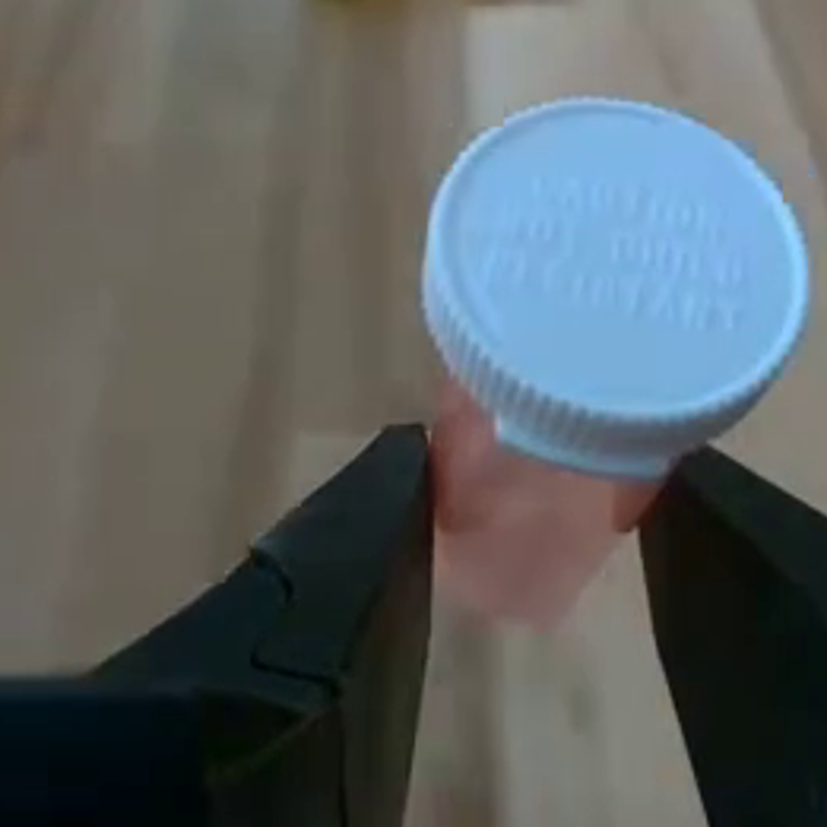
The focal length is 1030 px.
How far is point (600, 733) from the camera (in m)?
0.19
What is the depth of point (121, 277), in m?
0.25
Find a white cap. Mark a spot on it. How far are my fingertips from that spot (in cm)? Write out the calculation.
Where the fingertips would meet: pixel (555, 479), depth ≈ 11.0 cm
White cap: pixel (619, 280), depth ≈ 7.3 cm
Forward = object depth - fingertip depth = 7.3 - 11.0 = -3.7 cm
Right of the fingertips ≈ 0.1 cm
Down from the fingertips ≈ -2.0 cm
Distance = sqrt(forward^2 + right^2 + down^2) = sqrt((-3.7)^2 + 0.1^2 + (-2.0)^2) = 4.2 cm
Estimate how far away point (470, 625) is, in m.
0.20
